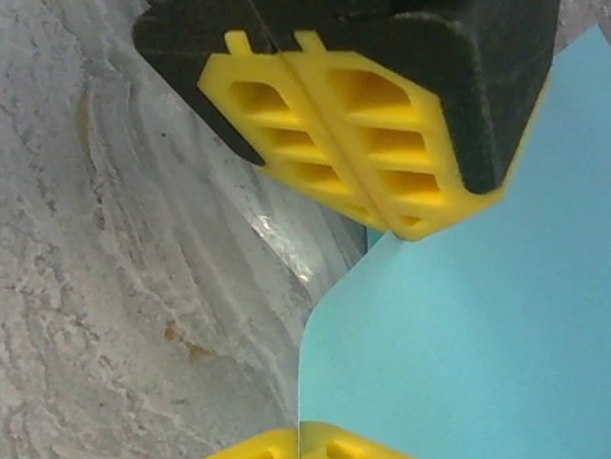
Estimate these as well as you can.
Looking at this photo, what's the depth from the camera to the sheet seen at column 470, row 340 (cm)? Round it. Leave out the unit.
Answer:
15
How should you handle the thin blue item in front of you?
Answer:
Grip it gently by an edge and move slowly so it doesn't crease or tear.
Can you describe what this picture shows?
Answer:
Yellow and black gripper fingers are at the top and bottom of the view, with a light blue sheet that looks like paper between them, over a grey marbled surface.
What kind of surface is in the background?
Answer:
A grey, marble-patterned surface
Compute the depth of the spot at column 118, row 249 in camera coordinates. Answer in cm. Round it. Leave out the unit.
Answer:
14
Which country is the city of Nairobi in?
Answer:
Kenya
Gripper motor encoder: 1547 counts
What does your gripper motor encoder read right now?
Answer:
My gripper motor encoder reads 1547 counts.
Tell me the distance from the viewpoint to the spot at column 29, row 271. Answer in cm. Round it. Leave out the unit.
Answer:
13
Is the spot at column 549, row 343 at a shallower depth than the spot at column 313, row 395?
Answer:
No
